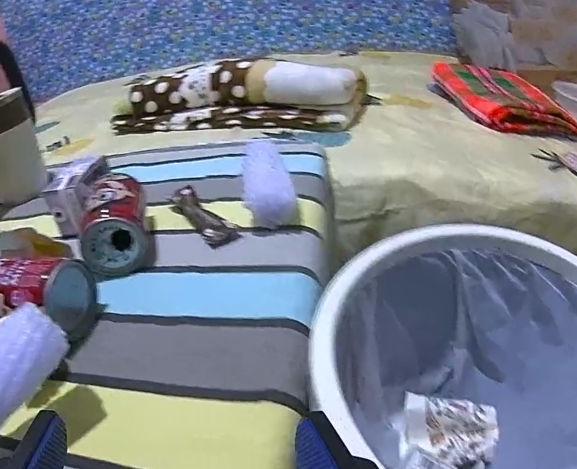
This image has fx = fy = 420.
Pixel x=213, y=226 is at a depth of three hundred twenty-one millimetres.
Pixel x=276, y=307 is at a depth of two hundred forty-nine millimetres.
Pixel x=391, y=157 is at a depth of six hundred twenty-one millimetres.
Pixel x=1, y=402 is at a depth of one hundred thirty-nine millimetres.
